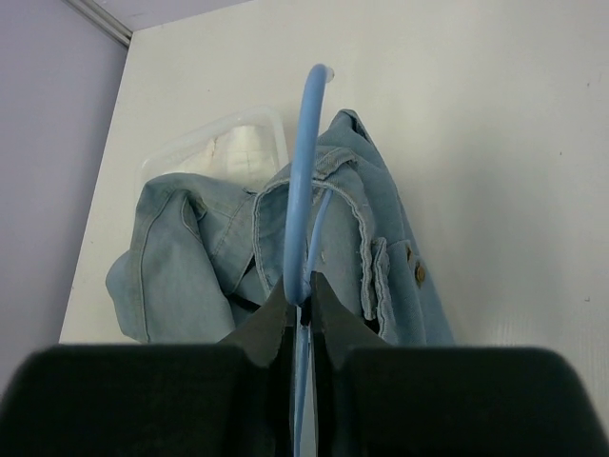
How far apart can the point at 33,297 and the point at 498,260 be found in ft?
2.689

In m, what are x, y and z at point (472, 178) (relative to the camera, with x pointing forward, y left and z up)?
(0.482, -0.213, 0.070)

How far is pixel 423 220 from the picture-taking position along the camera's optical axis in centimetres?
49.6

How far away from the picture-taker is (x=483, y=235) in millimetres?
462

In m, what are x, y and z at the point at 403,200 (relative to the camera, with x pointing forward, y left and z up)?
(0.512, -0.131, 0.044)

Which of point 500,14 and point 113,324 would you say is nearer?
point 500,14

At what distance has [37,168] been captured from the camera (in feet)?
2.343

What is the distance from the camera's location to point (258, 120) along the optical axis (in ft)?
1.668

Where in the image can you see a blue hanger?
(304, 182)

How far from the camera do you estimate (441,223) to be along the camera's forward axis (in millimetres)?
486

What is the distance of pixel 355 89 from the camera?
58.1cm

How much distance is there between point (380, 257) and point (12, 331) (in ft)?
2.550

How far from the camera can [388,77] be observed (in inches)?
22.13

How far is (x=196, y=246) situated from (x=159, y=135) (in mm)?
431

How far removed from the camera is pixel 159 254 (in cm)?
42.0

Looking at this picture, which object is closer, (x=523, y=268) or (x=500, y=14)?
(x=523, y=268)

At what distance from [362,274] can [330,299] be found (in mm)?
117

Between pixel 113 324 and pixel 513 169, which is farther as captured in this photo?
pixel 113 324
